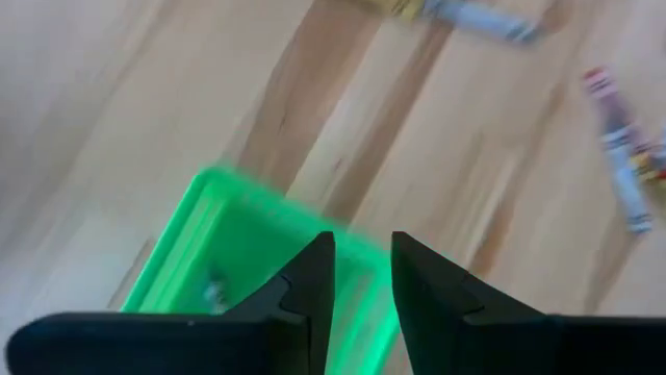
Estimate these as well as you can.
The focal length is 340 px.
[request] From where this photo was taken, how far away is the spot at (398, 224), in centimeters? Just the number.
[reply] 21.9
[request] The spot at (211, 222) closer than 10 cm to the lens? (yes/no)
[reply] No
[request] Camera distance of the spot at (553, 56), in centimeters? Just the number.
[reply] 24.7
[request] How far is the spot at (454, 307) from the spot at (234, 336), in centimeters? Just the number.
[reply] 4.3
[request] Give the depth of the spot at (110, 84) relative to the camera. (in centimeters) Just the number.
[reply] 18.3
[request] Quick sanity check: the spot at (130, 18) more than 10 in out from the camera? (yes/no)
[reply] No
